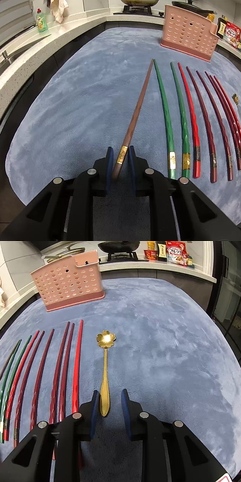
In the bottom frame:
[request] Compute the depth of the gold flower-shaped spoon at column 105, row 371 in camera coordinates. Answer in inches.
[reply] 5.5 inches.
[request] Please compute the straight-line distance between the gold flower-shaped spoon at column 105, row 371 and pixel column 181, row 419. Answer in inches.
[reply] 4.2 inches.
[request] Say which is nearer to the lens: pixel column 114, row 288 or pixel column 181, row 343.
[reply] Pixel column 181, row 343.
